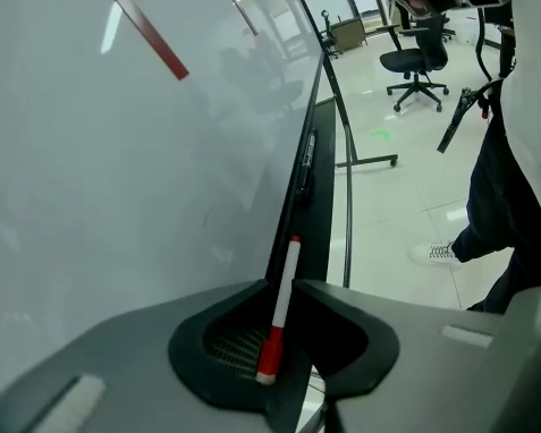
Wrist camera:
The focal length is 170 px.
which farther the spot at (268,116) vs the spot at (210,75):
spot at (268,116)
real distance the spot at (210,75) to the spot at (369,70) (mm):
3114
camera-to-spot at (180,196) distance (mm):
82
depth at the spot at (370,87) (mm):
1596
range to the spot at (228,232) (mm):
109
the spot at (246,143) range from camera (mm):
126
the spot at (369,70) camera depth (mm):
1798
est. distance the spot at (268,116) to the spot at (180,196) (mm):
122
